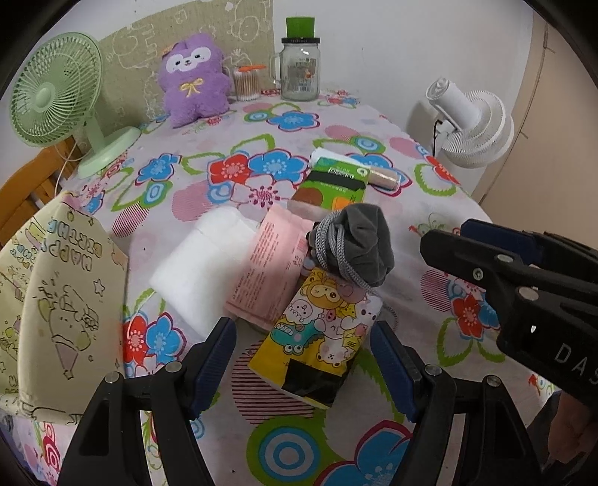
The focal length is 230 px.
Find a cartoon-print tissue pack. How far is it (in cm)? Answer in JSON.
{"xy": [306, 356], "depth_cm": 11.6}
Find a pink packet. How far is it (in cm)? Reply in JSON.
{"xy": [262, 292], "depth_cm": 14.5}
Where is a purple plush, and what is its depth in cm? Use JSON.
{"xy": [191, 78], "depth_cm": 28.1}
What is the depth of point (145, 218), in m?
0.205
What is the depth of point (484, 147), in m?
0.403
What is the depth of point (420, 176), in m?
0.242
